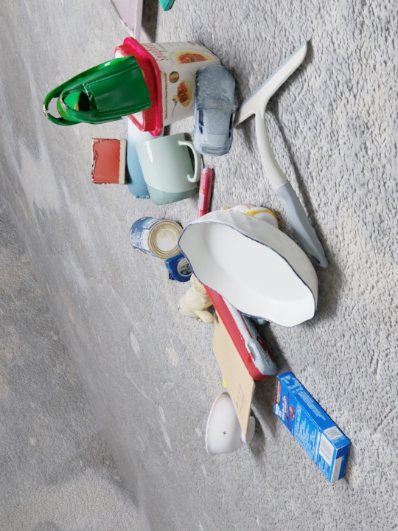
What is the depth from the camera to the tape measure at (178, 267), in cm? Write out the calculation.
Edges: (173, 256), (184, 282)
Actual size across the view ~ 5.1 cm
Size in pixels = sqrt((184 - 173)**2 + (282 - 256)**2) = 28 px
Focal length ~ 680 px
Depth = focal length * actual size / size in pixels = 680 * 5.1 / 28 = 123.9 cm
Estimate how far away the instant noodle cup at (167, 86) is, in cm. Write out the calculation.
Edges: (114, 57), (217, 57)
Actual size across the view ~ 14.5 cm
Size in pixels = 217 - 114 = 103 px
Depth = focal length * actual size / size in pixels = 680 * 14.5 / 103 = 95.7 cm
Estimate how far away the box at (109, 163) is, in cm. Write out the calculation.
Edges: (109, 138), (109, 183)
Actual size across the view ~ 8.7 cm
Size in pixels = 183 - 138 = 45 px
Depth = focal length * actual size / size in pixels = 680 * 8.7 / 45 = 131.5 cm
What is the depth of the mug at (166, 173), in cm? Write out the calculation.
Edges: (164, 136), (182, 199)
Actual size across the view ~ 10.9 cm
Size in pixels = sqrt((182 - 164)**2 + (199 - 136)**2) = 66 px
Depth = focal length * actual size / size in pixels = 680 * 10.9 / 66 = 112.3 cm
